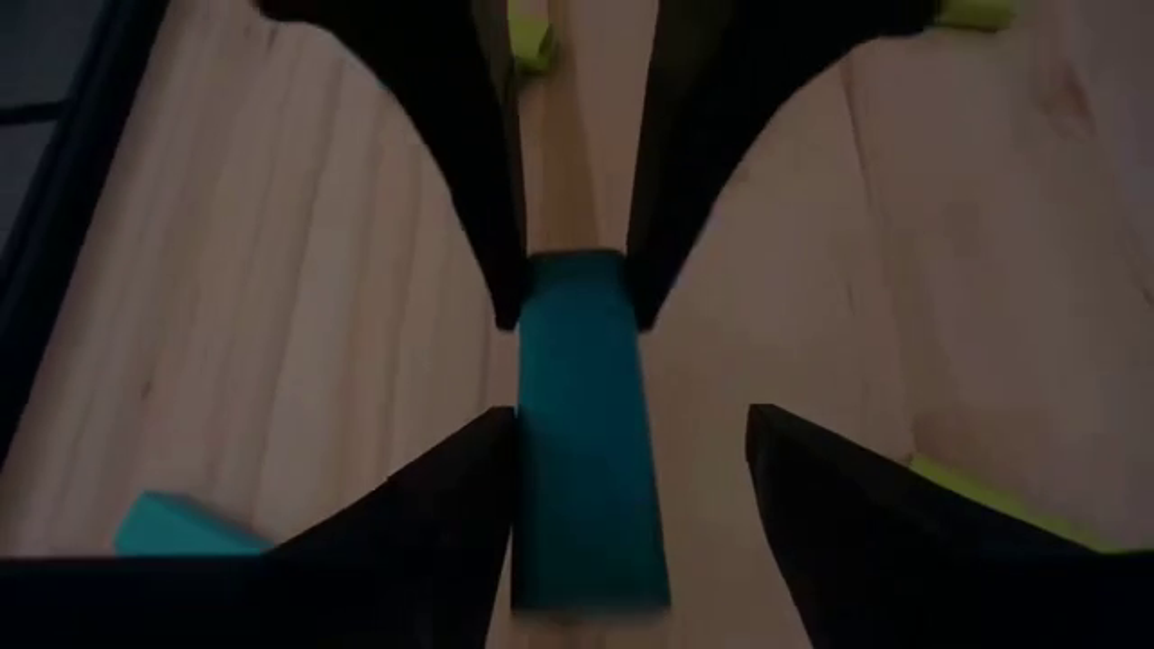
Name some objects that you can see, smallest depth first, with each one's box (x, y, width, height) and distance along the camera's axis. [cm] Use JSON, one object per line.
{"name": "turquoise block", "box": [512, 251, 159, 362], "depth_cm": 9.1}
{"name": "turquoise block", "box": [114, 492, 158, 65], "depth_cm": 22.2}

